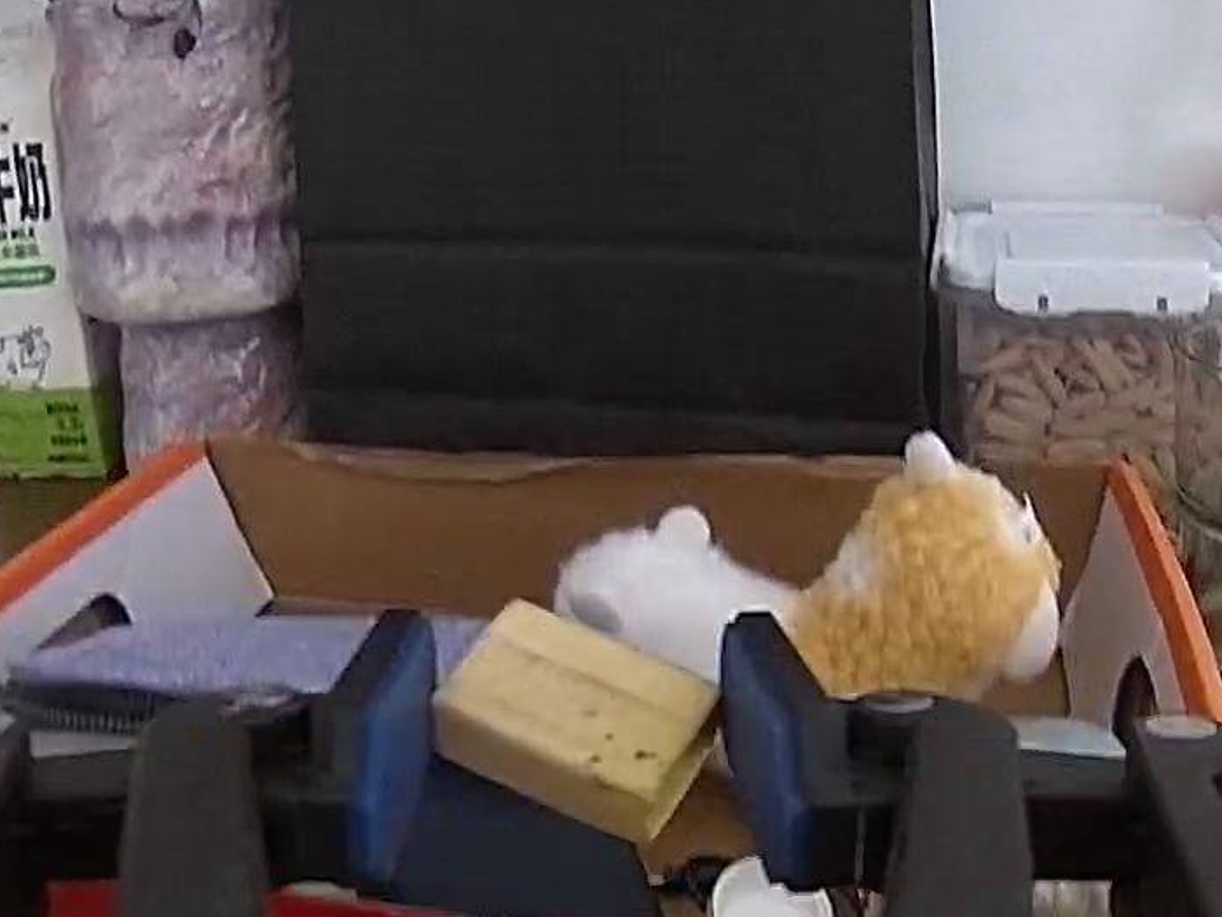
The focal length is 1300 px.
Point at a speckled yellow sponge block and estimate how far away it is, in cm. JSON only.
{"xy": [576, 717], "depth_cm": 13.7}
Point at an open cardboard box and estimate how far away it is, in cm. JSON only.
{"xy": [507, 524], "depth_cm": 44.7}
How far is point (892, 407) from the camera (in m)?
0.466
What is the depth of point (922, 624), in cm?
30.3
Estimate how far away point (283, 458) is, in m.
0.461
